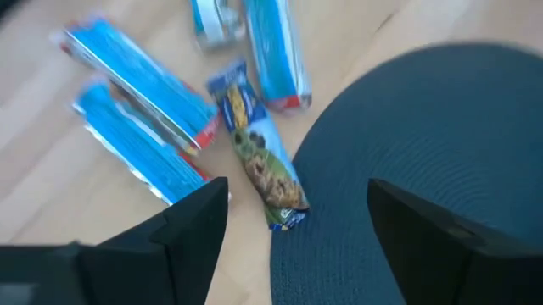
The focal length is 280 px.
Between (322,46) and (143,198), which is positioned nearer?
(143,198)

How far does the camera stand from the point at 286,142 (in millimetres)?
224

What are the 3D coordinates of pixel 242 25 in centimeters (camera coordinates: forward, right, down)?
(21.0, -2.3, -9.7)

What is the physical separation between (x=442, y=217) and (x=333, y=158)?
0.154 m

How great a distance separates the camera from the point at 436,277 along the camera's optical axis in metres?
0.069

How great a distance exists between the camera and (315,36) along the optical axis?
0.768 feet

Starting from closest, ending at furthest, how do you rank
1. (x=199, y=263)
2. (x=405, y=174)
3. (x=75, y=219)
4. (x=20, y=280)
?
1. (x=20, y=280)
2. (x=199, y=263)
3. (x=75, y=219)
4. (x=405, y=174)

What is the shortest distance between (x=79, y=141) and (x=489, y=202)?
1.126 feet

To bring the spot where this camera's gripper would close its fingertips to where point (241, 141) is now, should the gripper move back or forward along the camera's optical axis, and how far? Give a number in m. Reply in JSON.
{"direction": "forward", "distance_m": 0.094}

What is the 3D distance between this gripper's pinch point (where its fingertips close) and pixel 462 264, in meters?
0.059

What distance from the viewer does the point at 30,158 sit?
0.202 meters

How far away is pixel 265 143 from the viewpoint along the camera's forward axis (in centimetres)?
20.1

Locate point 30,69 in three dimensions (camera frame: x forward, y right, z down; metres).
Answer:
(0.208, -0.185, -0.064)

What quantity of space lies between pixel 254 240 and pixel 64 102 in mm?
181

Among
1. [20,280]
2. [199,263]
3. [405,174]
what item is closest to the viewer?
[20,280]

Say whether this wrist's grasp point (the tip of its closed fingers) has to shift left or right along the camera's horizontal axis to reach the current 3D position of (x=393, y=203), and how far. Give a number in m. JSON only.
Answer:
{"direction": "right", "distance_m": 0.028}

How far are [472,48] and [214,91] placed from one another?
23.5 cm

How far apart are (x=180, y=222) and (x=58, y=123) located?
200 millimetres

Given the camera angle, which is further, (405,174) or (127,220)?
(405,174)

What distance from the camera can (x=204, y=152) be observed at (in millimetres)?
216

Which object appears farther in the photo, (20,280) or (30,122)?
(30,122)

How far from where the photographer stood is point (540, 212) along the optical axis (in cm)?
24.0

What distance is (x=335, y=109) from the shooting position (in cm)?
22.9

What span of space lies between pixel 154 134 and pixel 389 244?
16.4cm

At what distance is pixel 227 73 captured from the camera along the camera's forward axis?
21.2 centimetres

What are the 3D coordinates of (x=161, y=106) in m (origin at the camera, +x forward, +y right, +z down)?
(0.192, -0.077, -0.032)

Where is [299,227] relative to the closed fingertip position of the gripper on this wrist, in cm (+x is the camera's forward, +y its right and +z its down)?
(10.9, 1.1, 4.2)
